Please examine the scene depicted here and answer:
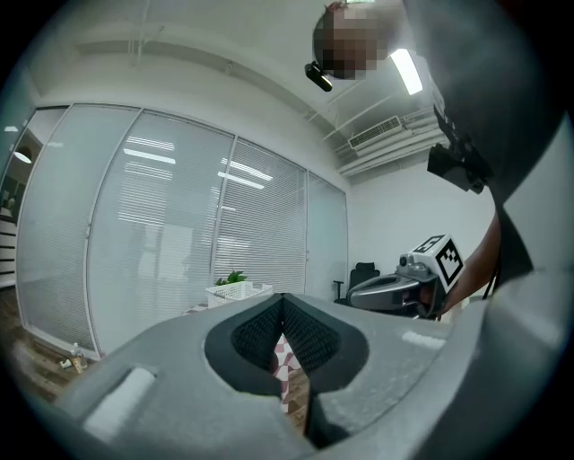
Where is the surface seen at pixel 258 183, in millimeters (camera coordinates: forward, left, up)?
(1460, 296, 502)

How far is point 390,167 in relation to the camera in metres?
2.112

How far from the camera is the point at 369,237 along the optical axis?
7.492 ft

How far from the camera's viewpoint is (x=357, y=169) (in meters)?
2.324

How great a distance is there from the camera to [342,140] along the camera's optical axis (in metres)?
2.545

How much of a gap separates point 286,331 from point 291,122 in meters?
2.644

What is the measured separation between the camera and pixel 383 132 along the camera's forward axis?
1557 mm

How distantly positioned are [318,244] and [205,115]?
2206mm

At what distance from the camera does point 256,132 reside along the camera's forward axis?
1.540 metres

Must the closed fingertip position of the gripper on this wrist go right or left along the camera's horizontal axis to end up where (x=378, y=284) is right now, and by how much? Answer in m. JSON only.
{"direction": "right", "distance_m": 0.161}

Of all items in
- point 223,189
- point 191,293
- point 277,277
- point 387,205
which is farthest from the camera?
point 387,205

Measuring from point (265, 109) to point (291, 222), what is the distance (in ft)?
5.920

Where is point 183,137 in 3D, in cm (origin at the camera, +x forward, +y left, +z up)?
(100.6, 101.4, 91.3)

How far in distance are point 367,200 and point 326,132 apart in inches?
66.39

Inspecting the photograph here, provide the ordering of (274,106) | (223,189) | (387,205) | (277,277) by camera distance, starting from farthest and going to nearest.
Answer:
(387,205), (274,106), (277,277), (223,189)

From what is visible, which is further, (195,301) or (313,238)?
(313,238)

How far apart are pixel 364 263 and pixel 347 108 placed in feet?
9.176

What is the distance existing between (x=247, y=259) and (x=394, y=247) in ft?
7.518

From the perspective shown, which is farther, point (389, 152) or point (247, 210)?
point (389, 152)

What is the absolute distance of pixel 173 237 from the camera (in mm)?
920

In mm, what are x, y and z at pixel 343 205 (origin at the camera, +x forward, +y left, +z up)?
(2520, -1155, 457)

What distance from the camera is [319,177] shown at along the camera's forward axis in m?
2.143

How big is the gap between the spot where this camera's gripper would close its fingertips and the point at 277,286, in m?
1.445

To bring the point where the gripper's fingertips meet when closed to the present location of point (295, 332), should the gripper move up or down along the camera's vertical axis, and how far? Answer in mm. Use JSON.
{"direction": "down", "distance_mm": 22}

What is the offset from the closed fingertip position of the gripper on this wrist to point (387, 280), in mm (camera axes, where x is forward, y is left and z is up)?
(92, -176, -41)

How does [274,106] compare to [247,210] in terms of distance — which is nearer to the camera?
[247,210]

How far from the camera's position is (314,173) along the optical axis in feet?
6.764
